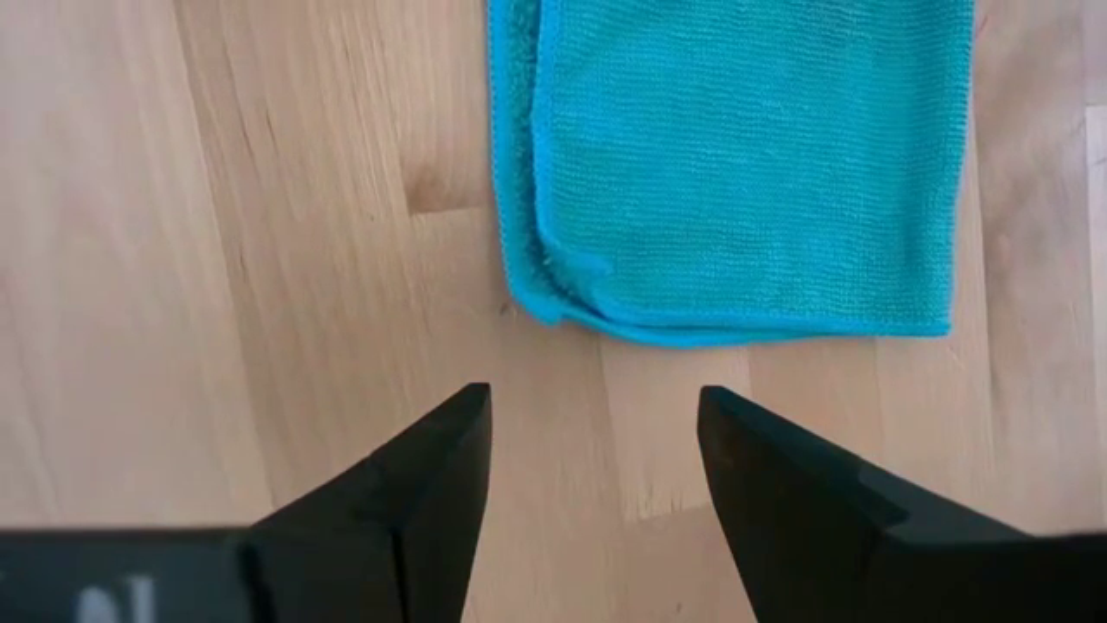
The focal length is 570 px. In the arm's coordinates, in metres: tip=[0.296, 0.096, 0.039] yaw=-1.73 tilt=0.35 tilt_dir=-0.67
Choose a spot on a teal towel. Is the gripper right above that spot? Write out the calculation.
Teal towel: at (729, 132)
Spot straight below the gripper: (557, 367)
Gap right in the picture ≈ 0.051 m
Gap up in the picture ≈ 0.069 m
Picture right, in the arm's axes = (cos(yaw), sin(yaw)) = (cos(-1.73), sin(-1.73)) = (-0.159, -0.987)
Picture up, in the arm's axes = (-sin(yaw), cos(yaw)) = (0.987, -0.159)
Move = gap right × picture right + gap up × picture up = 0.051 × (-0.159, -0.987) + 0.069 × (0.987, -0.159) = (0.060, -0.061) m
Goal = tip + move = (0.296, 0.096) + (0.060, -0.061) = (0.356, 0.035) m
Length of the move = √(0.060² + (-0.061)²) = 0.086 m
Lined up (within 0.02 m)? 0.086 ≥ 0.02, so no
